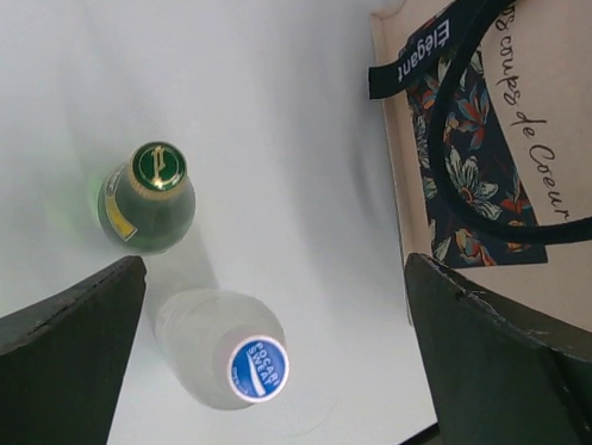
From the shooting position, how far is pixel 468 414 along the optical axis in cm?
10.4

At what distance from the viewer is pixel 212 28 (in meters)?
0.437

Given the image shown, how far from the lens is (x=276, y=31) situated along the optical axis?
0.461 metres

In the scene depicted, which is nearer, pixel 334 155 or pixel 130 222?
pixel 130 222

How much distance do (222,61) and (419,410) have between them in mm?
391

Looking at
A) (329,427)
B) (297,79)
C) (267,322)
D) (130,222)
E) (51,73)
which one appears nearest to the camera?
(267,322)

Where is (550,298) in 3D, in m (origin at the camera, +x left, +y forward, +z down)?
(-0.181, 0.337, 0.054)

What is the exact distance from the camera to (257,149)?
1.437 feet

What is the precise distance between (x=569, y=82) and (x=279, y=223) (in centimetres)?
25.3

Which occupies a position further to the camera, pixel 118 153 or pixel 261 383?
pixel 118 153

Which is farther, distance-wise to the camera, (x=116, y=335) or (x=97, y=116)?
(x=97, y=116)

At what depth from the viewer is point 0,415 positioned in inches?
2.83

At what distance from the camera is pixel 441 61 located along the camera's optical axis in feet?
1.314

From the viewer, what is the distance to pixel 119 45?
40.4 centimetres

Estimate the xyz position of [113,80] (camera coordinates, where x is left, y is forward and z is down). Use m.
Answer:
(0.161, 0.399, -0.125)

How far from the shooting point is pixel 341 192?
46.3cm

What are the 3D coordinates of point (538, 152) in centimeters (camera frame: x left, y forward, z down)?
(-16.3, 31.5, -4.7)

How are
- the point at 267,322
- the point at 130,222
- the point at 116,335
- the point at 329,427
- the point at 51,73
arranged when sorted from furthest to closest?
the point at 329,427
the point at 51,73
the point at 130,222
the point at 267,322
the point at 116,335

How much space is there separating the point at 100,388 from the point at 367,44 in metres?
0.466

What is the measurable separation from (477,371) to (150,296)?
33.2 centimetres

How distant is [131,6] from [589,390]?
0.454m

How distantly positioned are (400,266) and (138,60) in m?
0.320

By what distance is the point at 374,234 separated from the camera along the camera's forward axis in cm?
47.1
